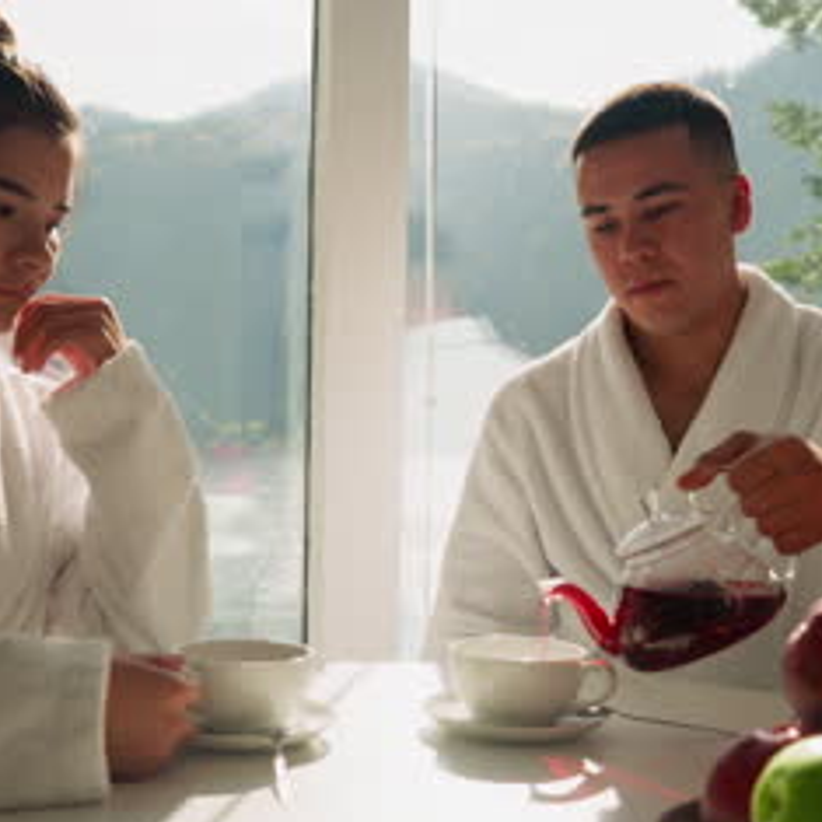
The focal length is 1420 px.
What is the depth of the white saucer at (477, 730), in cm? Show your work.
Endpoints: (424, 710), (601, 725)
True span ≈ 14.8 cm
Apparent span = √((601 - 424)² + (725 - 710)²) = 178 px
Depth = focal length × true span / apparent span = 1420 × 14.8 / 178 = 118.1 cm
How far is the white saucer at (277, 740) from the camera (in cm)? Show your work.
Endpoints: (195, 749), (331, 715)
True span ≈ 11.2 cm
Apparent span = √((331 - 195)² + (749 - 715)²) = 140 px
Depth = focal length × true span / apparent span = 1420 × 11.2 / 140 = 113.6 cm
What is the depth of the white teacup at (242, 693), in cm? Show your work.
Endpoints: (187, 666), (315, 666)
True span ≈ 10.2 cm
Apparent span = 315 - 187 = 128 px
Depth = focal length × true span / apparent span = 1420 × 10.2 / 128 = 113.2 cm
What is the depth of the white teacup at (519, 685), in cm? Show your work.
Endpoints: (445, 677), (616, 677)
True span ≈ 14.4 cm
Apparent span = 616 - 445 = 171 px
Depth = focal length × true span / apparent span = 1420 × 14.4 / 171 = 119.6 cm
